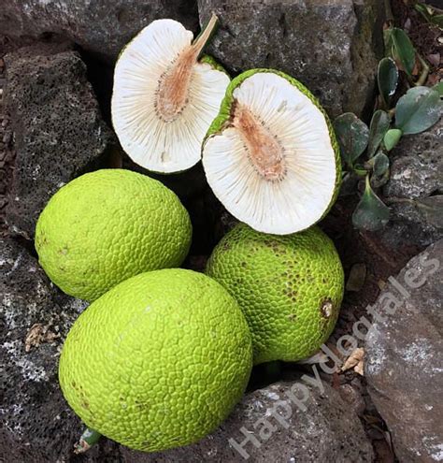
How far is the breadfruit cut half near 272,153 from where the picture was taken, in centimetres? -> 93 cm
Give me the range from the camera to the green leaf near 370,210. Report lengths in centimetres. -> 95 cm
Taking depth into account, what's the distance between the surface at 55,229 and the surface at 430,27, in centimetres? -> 45 cm
